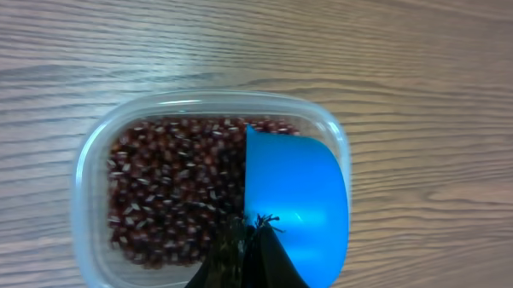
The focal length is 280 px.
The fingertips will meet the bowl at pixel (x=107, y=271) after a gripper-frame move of 7cm left, 5cm down and 3cm forward.
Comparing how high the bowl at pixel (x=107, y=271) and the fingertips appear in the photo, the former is lower.
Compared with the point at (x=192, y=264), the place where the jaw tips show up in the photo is higher.
